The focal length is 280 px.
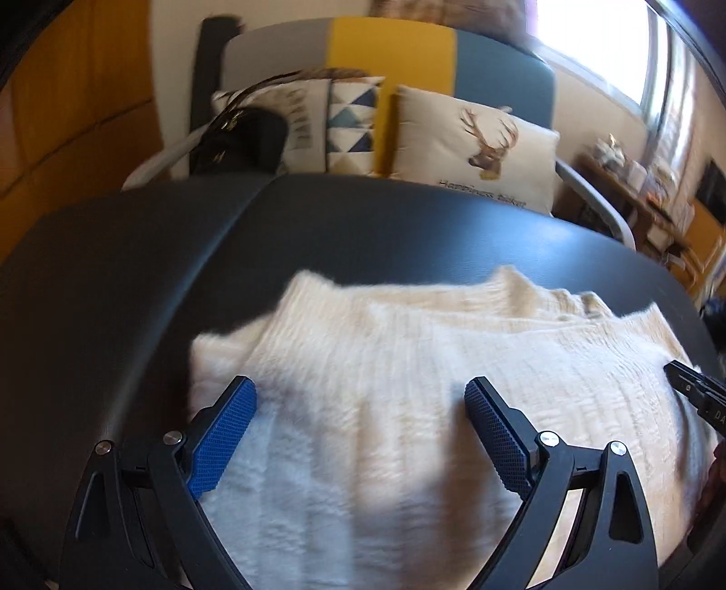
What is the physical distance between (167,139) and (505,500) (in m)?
1.617

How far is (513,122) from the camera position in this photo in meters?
0.572

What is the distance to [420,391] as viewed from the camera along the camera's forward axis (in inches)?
4.59

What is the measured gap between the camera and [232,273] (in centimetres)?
21.4

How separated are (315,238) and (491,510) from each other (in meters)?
0.238

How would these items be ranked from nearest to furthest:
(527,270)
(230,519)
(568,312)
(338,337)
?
(230,519) < (338,337) < (568,312) < (527,270)

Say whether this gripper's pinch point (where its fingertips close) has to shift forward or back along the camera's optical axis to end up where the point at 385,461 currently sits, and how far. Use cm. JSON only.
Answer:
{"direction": "back", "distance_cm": 3.7}

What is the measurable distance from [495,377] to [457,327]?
0.042 metres

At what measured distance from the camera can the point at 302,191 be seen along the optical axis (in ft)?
1.024

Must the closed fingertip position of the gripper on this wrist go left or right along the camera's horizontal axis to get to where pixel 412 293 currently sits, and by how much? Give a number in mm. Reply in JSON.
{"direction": "right", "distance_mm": 36}

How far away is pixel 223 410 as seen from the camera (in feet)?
0.270

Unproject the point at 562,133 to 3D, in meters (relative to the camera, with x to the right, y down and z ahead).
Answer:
(0.896, -0.736, 0.796)

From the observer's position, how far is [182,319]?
180 mm

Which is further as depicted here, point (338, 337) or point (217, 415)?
point (338, 337)

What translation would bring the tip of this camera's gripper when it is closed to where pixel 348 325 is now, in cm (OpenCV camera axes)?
(-0.4, -2.2, 1.6)

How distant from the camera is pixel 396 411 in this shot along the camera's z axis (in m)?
0.108

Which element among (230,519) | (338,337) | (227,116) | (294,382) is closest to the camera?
(230,519)

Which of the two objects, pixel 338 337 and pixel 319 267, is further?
pixel 319 267

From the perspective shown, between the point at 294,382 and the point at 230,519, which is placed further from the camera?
the point at 294,382

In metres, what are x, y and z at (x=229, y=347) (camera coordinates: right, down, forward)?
(-0.065, 0.023, 0.130)

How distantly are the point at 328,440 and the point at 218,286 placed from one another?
0.160m

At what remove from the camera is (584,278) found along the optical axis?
0.241 metres

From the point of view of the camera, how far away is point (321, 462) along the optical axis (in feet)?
0.305

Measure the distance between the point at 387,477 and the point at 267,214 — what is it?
0.268 m

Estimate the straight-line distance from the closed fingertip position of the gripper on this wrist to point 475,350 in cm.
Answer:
6.6

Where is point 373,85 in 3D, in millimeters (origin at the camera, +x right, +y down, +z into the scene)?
(40, -554, 556)

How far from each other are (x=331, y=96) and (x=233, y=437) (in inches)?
28.88
